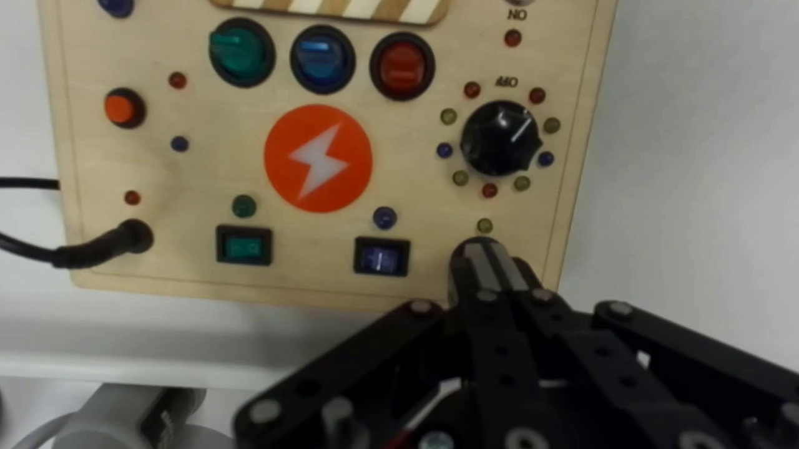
1. How do the green rocker switch located at (243, 247) and the black knob compare, which is closer to the camera?
black knob
2. The black knob: how wide? Give it in cm. Leave out the unit.
2.6
3. I'd like to know the distance between the blue rocker switch located at (382, 257) and the black knob located at (501, 138). Give it in cm. Leave out the unit.
6.2
